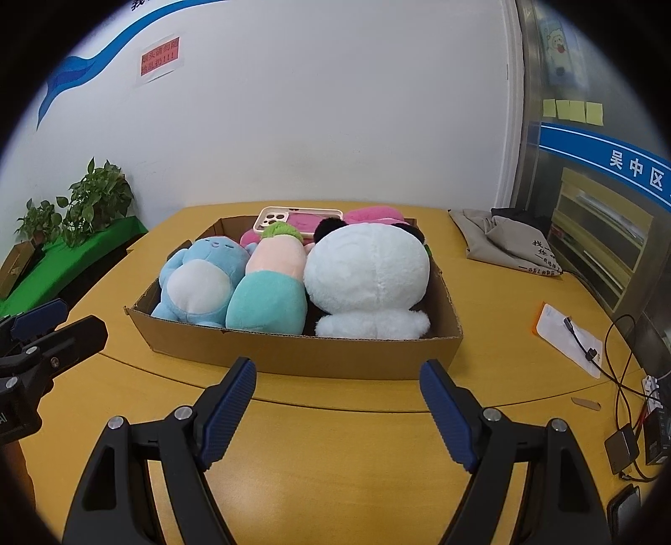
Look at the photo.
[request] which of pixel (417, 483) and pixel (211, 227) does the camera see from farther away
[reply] Pixel (211, 227).
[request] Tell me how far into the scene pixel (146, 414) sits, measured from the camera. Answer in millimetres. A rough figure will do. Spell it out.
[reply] Two hundred sixty-two millimetres.
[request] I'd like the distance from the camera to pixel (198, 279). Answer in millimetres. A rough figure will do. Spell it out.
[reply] Three hundred twenty-three millimetres.
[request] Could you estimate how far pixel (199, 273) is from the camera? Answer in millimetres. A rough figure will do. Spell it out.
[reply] Three hundred thirty millimetres.
